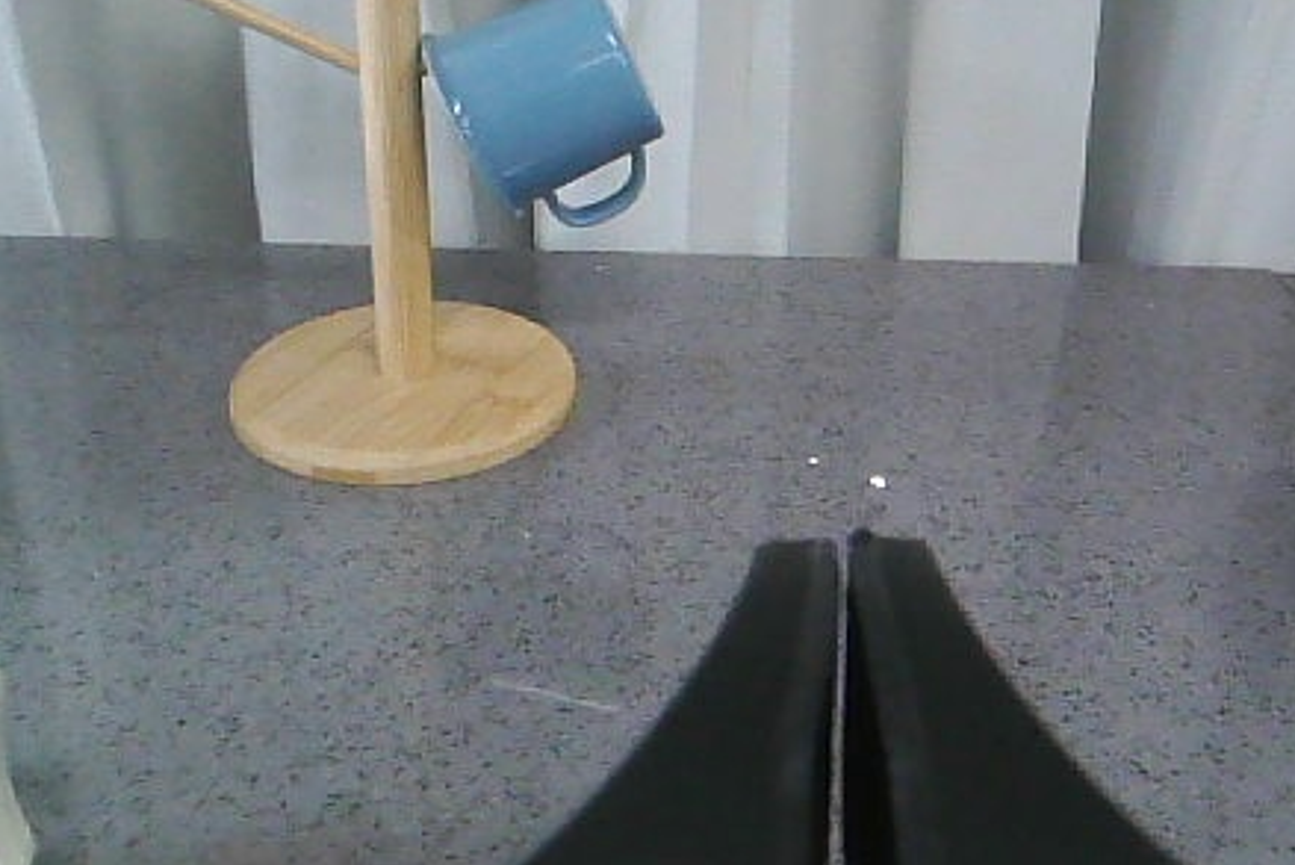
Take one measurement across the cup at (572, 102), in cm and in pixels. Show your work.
Physical size ≈ 6.5 cm
Endpoints: (470, 150), (636, 74)
Apparent size = √((636 - 470)² + (150 - 74)²) = 183 px
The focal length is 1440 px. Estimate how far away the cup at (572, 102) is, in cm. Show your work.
Depth = focal length × physical size / apparent size = 1440 × 6.5 / 183 = 51.1 cm
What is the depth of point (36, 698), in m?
0.420
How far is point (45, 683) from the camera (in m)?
0.426
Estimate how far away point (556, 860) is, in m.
0.070
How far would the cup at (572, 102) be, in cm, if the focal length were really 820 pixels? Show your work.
Depth = focal length × physical size / apparent size = 820 × 6.5 / 183 = 29.1 cm
